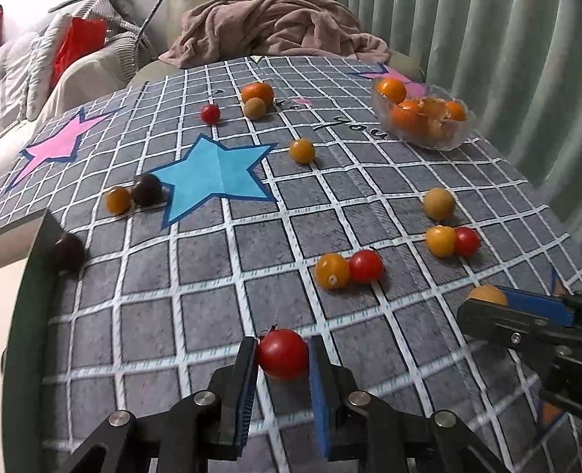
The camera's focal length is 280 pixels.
- For this image, is the camera closer to the spot at column 369, row 323 or not, when compared with the spot at column 243, row 121?
A: No B: Yes
- B
- is the spot at column 486, row 163 nearer to camera compared to the spot at column 130, row 404
A: No B: Yes
- A
- Estimate the camera's range to the spot at column 292, row 138.
A: 27cm B: 39cm
- A
- Which of the spot at column 395, row 61 or the spot at column 403, row 341 is the shorter distance from the camera?
A: the spot at column 403, row 341 B: the spot at column 395, row 61
- A
- Can you measure the spot at column 369, row 323 to the spot at column 486, row 163?
A: 49cm B: 27cm C: 88cm D: 15cm
- B
